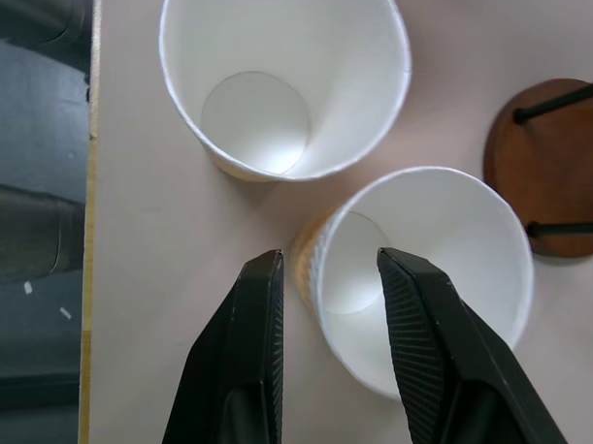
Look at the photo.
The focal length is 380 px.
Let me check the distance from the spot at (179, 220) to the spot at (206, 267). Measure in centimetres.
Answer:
2.7 cm
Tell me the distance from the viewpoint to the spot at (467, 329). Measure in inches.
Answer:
2.6 in
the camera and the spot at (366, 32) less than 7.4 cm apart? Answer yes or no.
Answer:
no
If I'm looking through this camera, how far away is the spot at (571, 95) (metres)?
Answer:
0.208 m
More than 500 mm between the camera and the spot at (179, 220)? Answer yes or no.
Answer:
no
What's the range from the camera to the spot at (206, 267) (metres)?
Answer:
0.194 m
